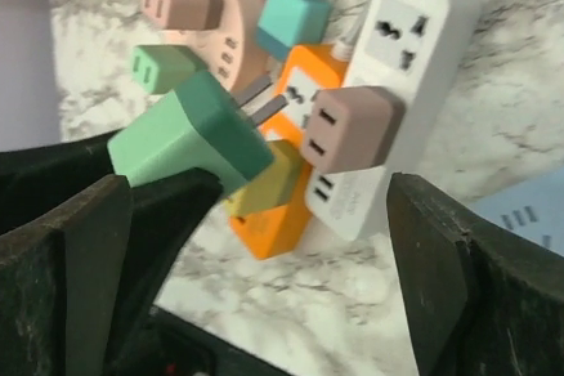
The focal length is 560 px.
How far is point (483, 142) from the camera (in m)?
0.299
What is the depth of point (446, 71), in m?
0.300
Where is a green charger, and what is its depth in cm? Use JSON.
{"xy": [192, 133], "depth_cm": 18.4}
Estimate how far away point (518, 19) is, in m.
0.279
